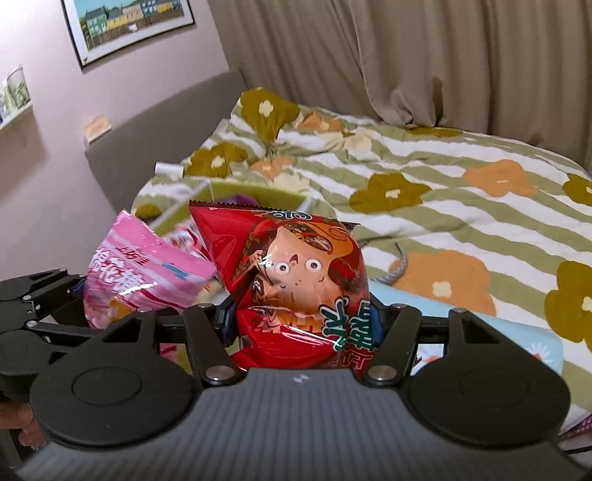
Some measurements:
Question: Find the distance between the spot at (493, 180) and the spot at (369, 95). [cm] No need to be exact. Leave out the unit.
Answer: 69

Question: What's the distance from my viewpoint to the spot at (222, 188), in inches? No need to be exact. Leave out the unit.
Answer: 19

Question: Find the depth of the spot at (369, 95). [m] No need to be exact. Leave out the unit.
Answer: 1.14

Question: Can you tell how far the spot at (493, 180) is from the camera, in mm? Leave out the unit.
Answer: 735

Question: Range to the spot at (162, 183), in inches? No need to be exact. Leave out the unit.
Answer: 41

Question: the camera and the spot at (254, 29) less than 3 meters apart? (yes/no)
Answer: Yes

